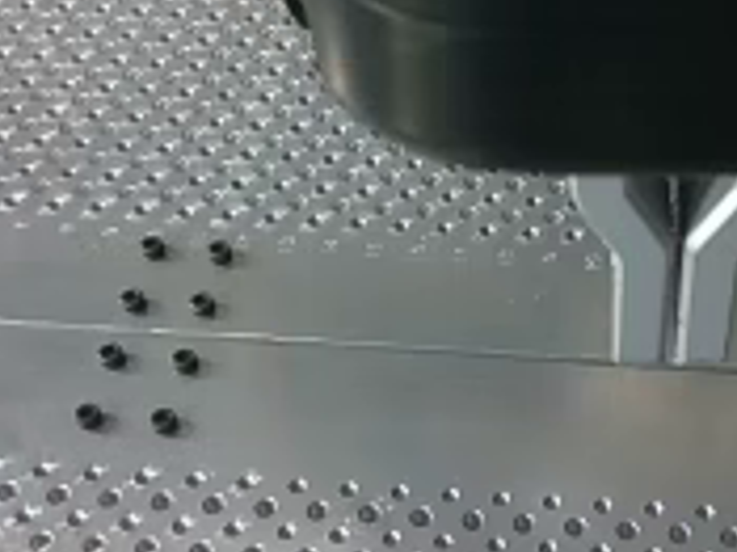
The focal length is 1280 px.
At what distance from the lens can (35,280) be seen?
0.59 metres

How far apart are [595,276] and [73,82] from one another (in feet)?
0.95

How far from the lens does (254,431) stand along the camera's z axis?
1.742 ft

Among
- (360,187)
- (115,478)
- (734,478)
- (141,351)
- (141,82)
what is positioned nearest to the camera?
(734,478)

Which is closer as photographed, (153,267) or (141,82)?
(153,267)

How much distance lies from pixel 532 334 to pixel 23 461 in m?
0.21

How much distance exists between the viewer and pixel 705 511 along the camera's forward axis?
486 mm

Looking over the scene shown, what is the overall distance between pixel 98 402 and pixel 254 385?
6.2cm

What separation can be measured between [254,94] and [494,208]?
0.14m

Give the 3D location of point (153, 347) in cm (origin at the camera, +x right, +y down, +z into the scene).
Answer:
(-8.9, 3.0, 56.4)

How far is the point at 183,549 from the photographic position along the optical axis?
500 millimetres

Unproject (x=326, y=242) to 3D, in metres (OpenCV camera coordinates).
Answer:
(-0.019, -0.015, 0.592)

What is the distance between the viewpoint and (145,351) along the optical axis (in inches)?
22.17

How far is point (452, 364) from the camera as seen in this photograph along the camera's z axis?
54.2cm

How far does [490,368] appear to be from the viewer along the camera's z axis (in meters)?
0.54

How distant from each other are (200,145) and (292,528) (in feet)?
0.71

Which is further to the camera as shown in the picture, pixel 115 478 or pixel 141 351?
pixel 141 351

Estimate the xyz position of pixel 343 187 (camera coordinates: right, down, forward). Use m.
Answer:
(-0.012, -0.042, 0.613)

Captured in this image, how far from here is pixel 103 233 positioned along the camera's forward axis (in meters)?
0.61

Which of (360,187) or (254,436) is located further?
(360,187)

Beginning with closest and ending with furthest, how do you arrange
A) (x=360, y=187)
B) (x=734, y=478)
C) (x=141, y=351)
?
1. (x=734, y=478)
2. (x=141, y=351)
3. (x=360, y=187)

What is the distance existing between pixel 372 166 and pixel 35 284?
0.520 ft

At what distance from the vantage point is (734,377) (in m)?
0.52
